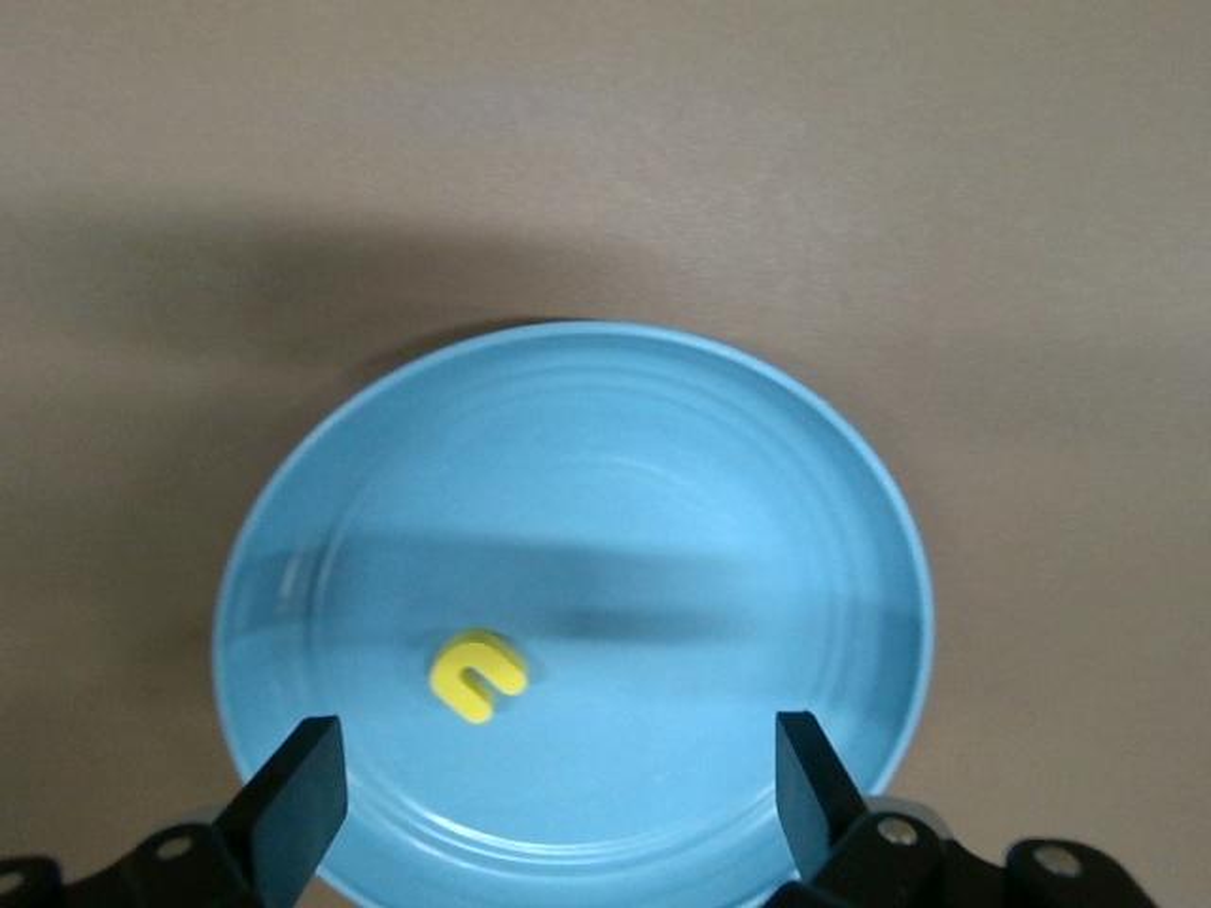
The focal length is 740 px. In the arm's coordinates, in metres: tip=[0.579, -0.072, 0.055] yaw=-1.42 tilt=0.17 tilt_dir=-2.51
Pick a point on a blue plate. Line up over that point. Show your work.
Blue plate: pixel (625, 500)
Where the gripper would land: (556, 611)
Offset right in the image ≈ 0.020 m
Offset up in the image ≈ 0.034 m
Image right, in the arm's axes = (cos(yaw), sin(yaw)) = (cos(-1.42), sin(-1.42)) = (0.150, -0.989)
Image up, in the arm's axes = (-sin(yaw), cos(yaw)) = (0.989, 0.150)
Move = offset right * image right + offset up * image up = 0.020 * (0.150, -0.989) + 0.034 * (0.989, 0.150) = (0.037, -0.015) m
New position = tip + move = (0.579, -0.072) + (0.037, -0.015) = (0.616, -0.087) m
Distance to move = sqrt(0.037^2 + (-0.015)^2) = 0.040 m
Lined up before the move (within 0.02 m)? 0.040 >= 0.02, so no
